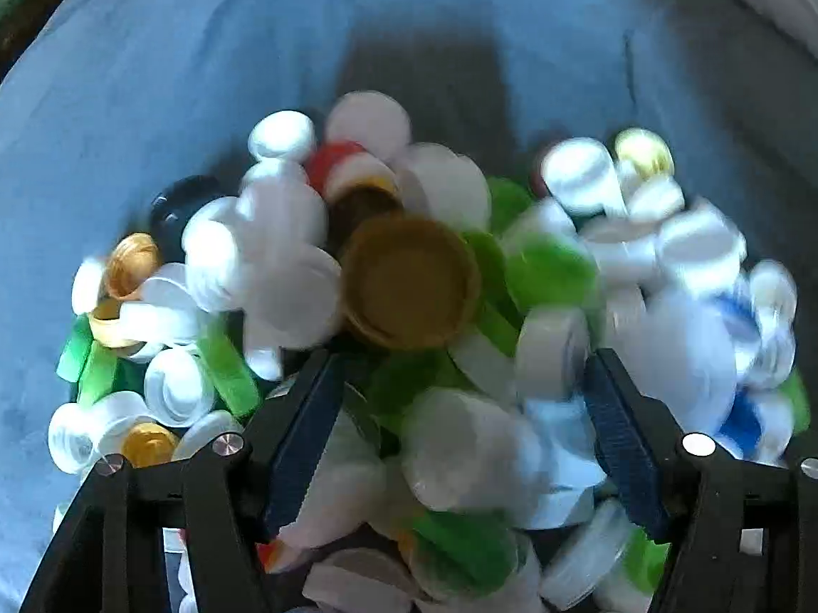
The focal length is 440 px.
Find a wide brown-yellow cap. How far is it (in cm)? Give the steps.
Position in the image: (413, 289)
Endpoints: (411, 213), (411, 352)
Apparent span = 352 - 213 = 139 px
True span ≈ 3.9 cm
Distance = focal length · true span / apparent span = 440 · 3.9 / 139 = 12.3 cm
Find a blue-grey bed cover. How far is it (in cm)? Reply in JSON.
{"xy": [189, 50], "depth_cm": 22.7}
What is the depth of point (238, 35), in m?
0.235
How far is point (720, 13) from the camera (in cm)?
31.3
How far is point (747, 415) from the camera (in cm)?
11.5
